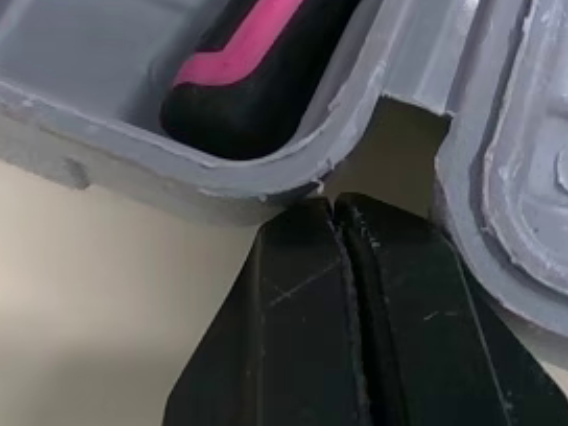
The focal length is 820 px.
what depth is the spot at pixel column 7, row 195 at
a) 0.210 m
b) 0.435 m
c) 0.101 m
c)
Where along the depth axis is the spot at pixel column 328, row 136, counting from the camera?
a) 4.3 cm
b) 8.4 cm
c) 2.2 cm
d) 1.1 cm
b)
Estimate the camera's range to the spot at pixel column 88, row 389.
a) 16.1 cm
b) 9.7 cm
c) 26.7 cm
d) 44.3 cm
b)
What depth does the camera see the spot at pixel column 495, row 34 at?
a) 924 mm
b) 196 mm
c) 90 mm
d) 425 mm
c)
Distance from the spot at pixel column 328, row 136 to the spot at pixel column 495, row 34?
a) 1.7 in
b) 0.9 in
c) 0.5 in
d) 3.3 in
b)
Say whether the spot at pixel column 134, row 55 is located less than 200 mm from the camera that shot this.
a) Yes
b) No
a)
